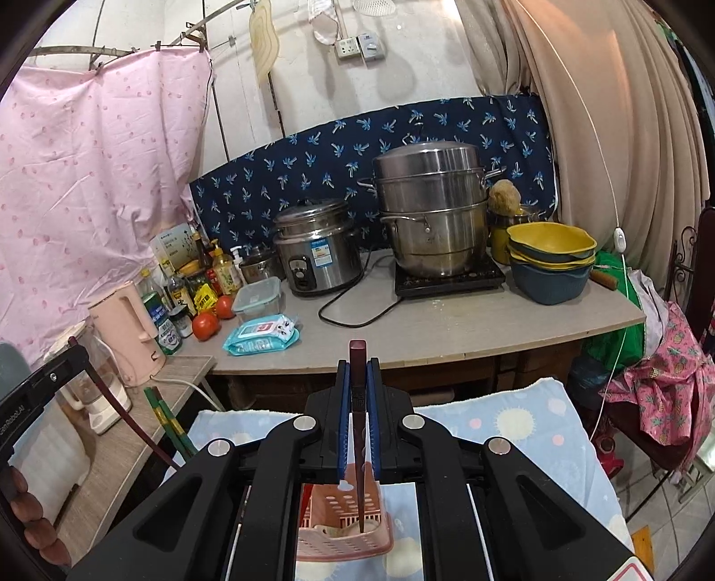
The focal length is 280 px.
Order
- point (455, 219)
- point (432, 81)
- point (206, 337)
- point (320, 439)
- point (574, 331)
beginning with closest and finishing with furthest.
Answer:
1. point (320, 439)
2. point (574, 331)
3. point (455, 219)
4. point (206, 337)
5. point (432, 81)

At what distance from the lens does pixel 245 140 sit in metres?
0.967

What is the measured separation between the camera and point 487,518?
0.046 meters

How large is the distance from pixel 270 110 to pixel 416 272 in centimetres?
89.9

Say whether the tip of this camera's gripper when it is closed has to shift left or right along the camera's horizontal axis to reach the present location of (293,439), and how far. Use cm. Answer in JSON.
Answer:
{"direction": "left", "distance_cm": 1.9}

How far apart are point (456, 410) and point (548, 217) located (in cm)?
74.0

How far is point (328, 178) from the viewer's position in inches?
36.02

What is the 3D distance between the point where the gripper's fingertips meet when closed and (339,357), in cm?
42.5

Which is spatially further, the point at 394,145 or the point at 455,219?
the point at 394,145

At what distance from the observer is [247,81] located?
2.728 ft

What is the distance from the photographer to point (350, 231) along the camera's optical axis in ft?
2.603

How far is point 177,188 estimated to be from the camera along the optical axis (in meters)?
0.891

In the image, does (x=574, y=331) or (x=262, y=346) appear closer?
(x=574, y=331)

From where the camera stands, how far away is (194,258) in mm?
1013

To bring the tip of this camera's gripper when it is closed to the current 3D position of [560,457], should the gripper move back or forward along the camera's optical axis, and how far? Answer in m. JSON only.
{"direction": "forward", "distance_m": 0.130}

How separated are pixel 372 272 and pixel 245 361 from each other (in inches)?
19.53

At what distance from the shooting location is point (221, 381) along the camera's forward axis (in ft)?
2.276

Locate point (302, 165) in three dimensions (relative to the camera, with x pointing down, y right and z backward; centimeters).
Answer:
(-48.6, -20.5, -90.2)

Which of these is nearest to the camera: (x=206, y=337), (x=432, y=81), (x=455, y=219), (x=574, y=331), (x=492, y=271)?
(x=574, y=331)

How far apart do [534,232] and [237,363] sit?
32.02 inches

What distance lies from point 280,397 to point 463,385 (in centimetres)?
51.3

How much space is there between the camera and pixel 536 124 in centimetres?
66.2

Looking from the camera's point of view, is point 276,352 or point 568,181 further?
point 568,181

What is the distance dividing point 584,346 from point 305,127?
1225 mm

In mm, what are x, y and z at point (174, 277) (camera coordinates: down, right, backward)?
(-79, -644, -808)

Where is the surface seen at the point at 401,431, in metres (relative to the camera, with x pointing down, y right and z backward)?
(0.037, 0.012, -0.072)

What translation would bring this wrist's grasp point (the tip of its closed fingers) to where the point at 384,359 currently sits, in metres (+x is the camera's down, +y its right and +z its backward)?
(0.075, 0.047, -0.384)
